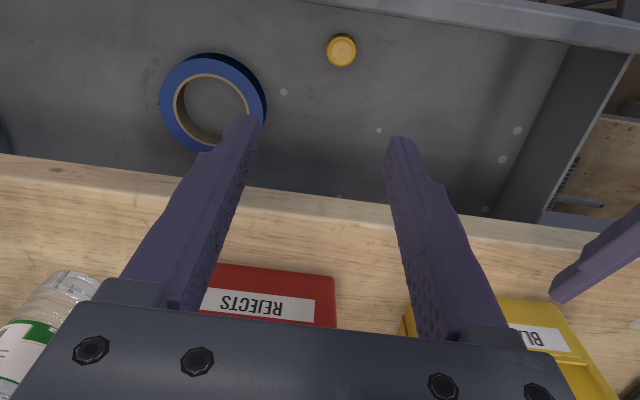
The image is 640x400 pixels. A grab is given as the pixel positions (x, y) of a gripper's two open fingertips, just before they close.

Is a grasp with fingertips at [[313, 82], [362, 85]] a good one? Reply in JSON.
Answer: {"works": false, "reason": "misses"}

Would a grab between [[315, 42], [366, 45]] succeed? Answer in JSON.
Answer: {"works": true}

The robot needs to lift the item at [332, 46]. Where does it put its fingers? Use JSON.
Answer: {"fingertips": [[316, 50], [365, 45]]}

